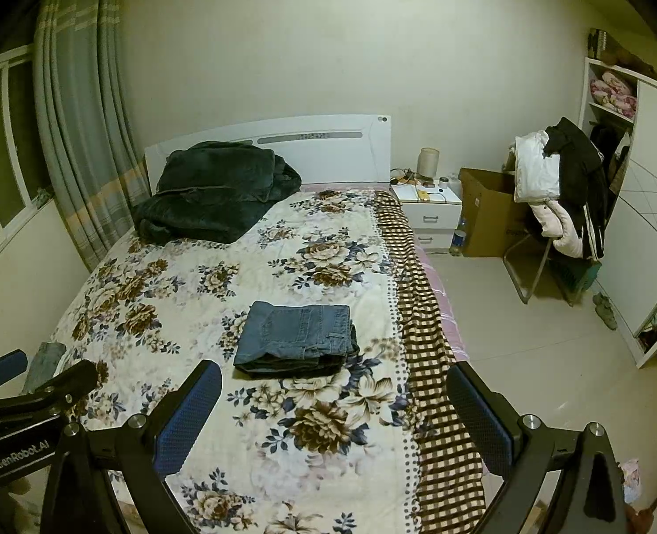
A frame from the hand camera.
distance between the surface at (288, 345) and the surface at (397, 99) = 1.6m
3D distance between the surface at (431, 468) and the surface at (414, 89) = 1.9m
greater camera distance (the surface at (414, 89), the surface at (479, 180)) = the surface at (479, 180)
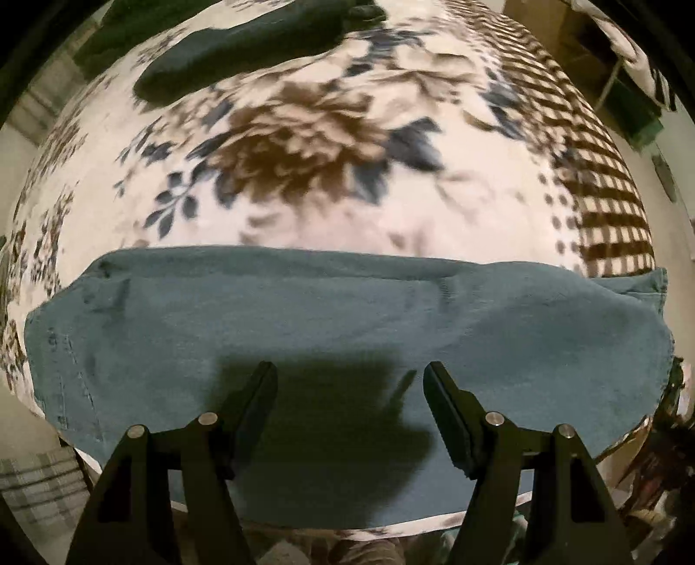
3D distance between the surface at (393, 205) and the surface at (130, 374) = 0.2m
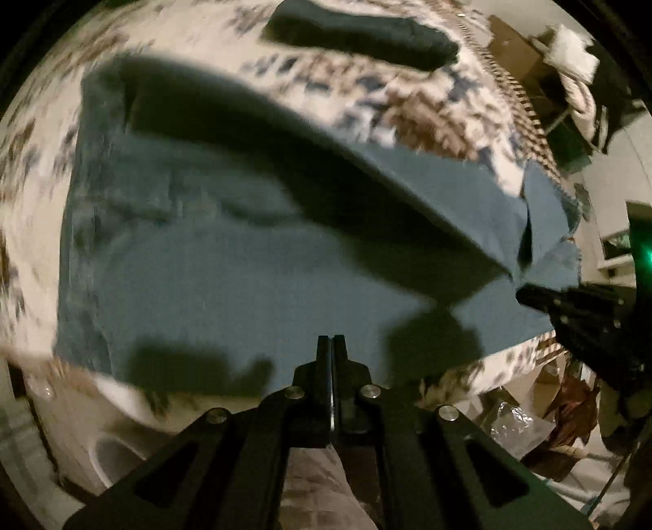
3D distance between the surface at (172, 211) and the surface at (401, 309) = 0.2m
